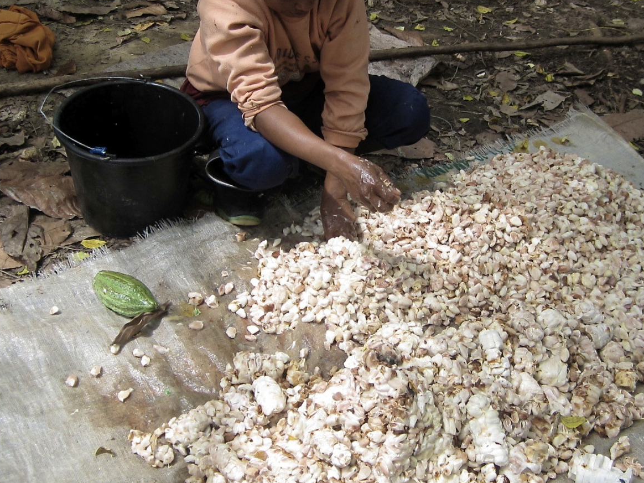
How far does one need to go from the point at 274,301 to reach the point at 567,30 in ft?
9.37

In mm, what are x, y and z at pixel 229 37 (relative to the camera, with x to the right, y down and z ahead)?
(-276, -616, 2050)

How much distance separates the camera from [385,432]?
173 cm

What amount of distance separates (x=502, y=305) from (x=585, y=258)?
407 mm

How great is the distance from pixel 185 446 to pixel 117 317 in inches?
19.2

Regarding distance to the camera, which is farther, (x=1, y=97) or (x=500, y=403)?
(x=1, y=97)

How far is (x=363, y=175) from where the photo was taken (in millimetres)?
1984

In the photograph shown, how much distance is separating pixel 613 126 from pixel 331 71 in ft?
5.46

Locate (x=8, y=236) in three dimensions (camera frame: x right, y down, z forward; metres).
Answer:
(-1.06, -0.02, 2.37)

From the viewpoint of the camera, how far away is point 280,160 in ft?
7.48

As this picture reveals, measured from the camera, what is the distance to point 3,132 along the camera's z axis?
9.30 ft

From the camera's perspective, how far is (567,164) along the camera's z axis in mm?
2655

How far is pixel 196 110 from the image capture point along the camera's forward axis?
2.29 m

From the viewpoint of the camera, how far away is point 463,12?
13.4 feet

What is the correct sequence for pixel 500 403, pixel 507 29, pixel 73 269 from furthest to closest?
1. pixel 507 29
2. pixel 73 269
3. pixel 500 403

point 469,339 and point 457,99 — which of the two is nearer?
point 469,339

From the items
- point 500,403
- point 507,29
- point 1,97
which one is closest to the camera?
point 500,403

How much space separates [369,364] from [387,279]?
0.39 metres

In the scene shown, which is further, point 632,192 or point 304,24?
point 632,192

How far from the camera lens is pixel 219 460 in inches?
69.3

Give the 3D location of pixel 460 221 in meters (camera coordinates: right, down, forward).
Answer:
(0.50, -0.07, 2.38)

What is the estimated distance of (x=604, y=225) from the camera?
2.41 metres

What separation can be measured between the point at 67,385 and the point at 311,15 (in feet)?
4.40
